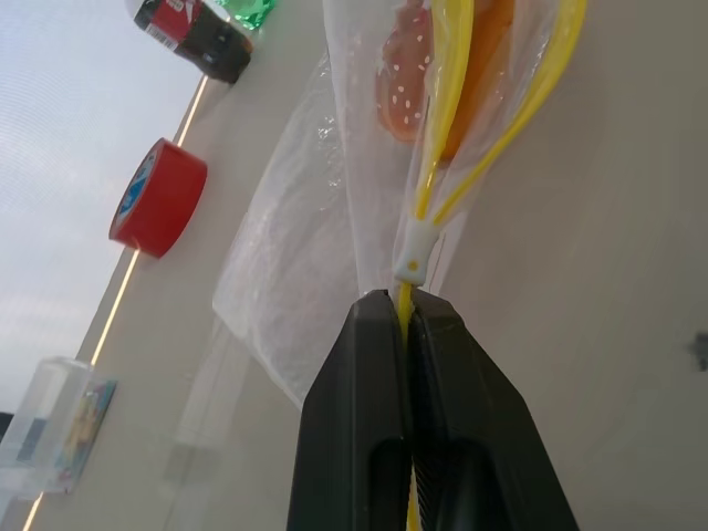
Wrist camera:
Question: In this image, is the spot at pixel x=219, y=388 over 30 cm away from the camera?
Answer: No.

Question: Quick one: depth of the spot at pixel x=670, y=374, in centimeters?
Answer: The spot at pixel x=670, y=374 sits about 9.4 cm away.

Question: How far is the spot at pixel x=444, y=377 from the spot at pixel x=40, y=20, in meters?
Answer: Somewhere around 0.858 m.

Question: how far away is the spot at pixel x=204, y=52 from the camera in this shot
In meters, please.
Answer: Estimated at 0.455 m.

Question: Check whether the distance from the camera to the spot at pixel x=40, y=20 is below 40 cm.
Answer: No.

